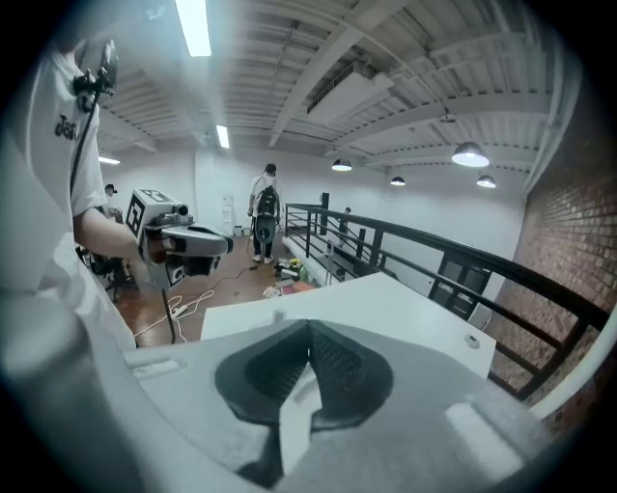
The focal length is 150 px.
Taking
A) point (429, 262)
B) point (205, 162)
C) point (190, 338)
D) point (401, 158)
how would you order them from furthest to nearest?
point (429, 262) > point (401, 158) > point (205, 162) > point (190, 338)

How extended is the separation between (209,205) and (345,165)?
3.973m

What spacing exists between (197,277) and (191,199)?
3097 mm

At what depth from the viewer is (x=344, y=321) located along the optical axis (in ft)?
1.360

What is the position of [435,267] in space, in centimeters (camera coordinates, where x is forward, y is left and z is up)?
(448.4, -487.0, -80.8)

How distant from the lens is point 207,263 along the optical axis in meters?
0.221

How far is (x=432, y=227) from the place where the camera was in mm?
4514

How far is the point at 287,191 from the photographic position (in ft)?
15.183

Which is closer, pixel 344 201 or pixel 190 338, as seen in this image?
pixel 190 338

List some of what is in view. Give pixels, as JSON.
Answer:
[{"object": "person", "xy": [264, 221]}]

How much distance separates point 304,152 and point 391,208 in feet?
14.771

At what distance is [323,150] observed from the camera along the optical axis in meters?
4.624

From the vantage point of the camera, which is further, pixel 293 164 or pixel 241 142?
pixel 293 164

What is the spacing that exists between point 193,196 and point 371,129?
5.089 m

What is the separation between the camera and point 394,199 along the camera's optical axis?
5.868m

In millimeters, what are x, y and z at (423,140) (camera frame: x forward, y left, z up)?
(2773, -3068, 2864)

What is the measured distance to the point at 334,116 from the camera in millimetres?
2096

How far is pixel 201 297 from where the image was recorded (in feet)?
5.001
